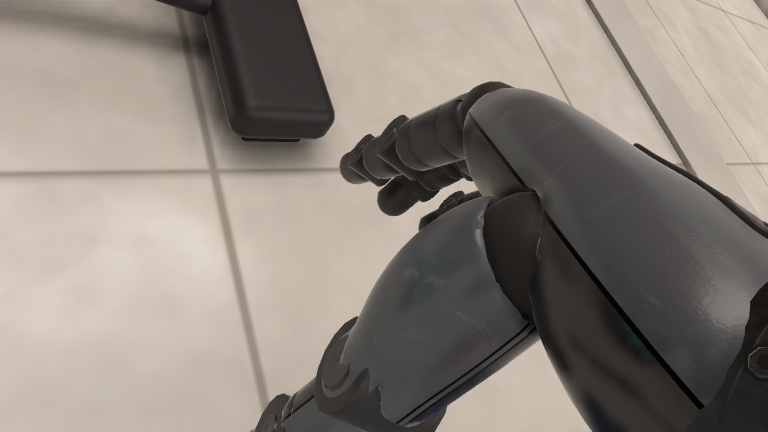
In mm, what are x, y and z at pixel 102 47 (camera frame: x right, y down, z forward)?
(-205, -123, 356)

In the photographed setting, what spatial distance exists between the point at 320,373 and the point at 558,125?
0.248ft

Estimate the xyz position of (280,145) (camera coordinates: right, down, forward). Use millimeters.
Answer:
(-83, -57, 395)

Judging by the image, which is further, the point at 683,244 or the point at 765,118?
the point at 765,118

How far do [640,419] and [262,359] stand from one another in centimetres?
28.1

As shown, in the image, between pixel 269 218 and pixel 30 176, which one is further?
pixel 269 218

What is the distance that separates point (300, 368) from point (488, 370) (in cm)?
24.9

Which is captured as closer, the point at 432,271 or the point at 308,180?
the point at 432,271

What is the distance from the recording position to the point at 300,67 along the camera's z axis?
1.239ft

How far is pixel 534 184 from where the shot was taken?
8.9cm

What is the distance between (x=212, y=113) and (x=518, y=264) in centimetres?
34.4

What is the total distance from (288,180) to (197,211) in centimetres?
7.6

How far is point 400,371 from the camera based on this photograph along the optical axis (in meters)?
0.095

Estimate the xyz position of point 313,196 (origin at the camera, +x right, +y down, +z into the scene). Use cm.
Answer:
(-5.6, -1.5, 38.8)

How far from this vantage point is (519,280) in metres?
0.083

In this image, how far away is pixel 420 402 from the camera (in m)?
0.098

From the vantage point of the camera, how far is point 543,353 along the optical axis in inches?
17.06

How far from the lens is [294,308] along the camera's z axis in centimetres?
33.7

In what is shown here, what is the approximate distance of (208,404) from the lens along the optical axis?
284mm

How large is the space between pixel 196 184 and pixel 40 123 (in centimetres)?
9.9

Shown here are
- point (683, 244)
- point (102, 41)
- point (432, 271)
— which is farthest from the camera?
point (102, 41)

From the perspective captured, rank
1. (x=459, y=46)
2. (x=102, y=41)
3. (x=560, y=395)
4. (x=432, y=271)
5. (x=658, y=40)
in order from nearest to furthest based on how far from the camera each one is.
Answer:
(x=432, y=271) → (x=102, y=41) → (x=560, y=395) → (x=459, y=46) → (x=658, y=40)

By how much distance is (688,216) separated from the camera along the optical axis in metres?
0.068
